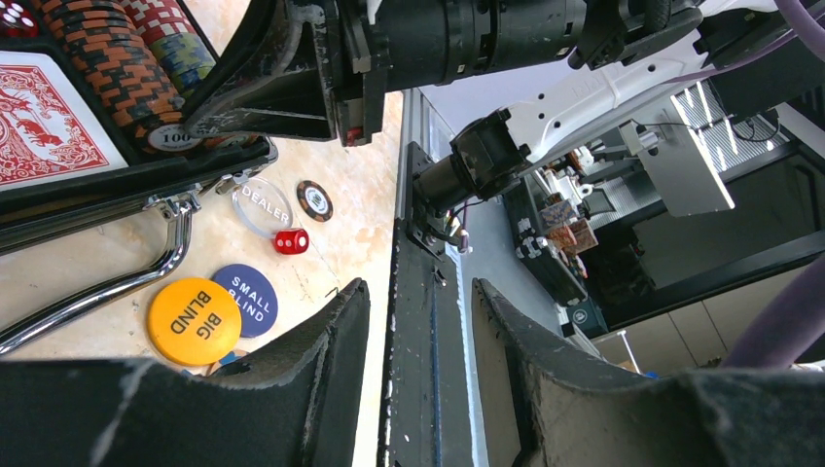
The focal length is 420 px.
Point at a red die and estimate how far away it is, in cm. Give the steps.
Location: (290, 242)
Opposite edges: (272, 241), (308, 241)
Span in pixels = 308 − 272 = 36 px
Real span ≈ 2.5 cm
Depth = focal length × real span ÷ span in pixels = 420 × 2.5 ÷ 36 = 29.2 cm
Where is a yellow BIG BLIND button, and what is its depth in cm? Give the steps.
Location: (193, 310)
Opposite edges: (148, 322), (241, 322)
Span in pixels = 241 − 148 = 93 px
Real span ≈ 4.8 cm
Depth = focal length × real span ÷ span in pixels = 420 × 4.8 ÷ 93 = 21.7 cm
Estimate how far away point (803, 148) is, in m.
4.35
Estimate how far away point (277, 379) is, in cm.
6.1
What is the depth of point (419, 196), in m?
0.54
